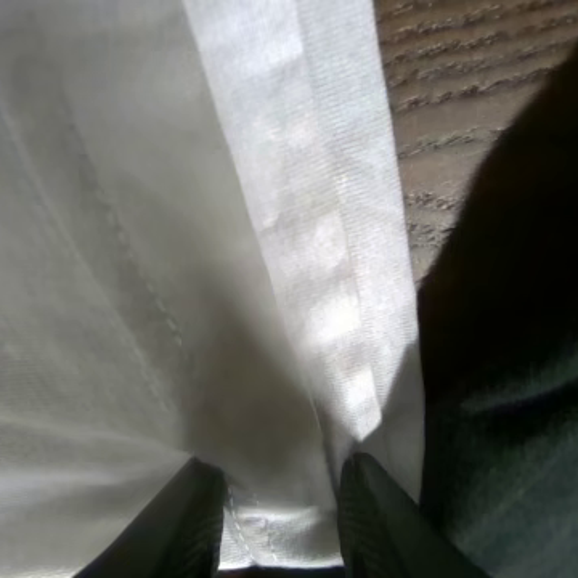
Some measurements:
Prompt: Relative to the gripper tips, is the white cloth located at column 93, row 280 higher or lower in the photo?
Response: higher

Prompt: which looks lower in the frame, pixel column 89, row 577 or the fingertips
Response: pixel column 89, row 577

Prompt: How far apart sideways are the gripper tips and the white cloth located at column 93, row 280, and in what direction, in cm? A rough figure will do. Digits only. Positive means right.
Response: -3

